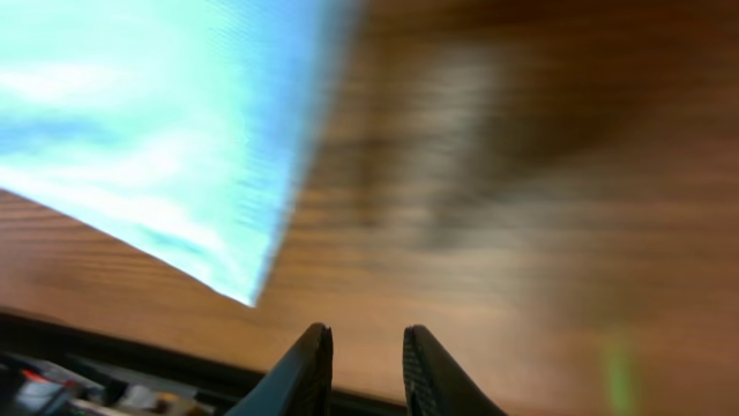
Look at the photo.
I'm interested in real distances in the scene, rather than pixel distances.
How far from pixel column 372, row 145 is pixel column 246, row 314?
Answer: 13 cm
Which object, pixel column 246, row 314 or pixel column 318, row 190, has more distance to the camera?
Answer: pixel column 246, row 314
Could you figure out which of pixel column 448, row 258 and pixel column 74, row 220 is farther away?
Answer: pixel column 74, row 220
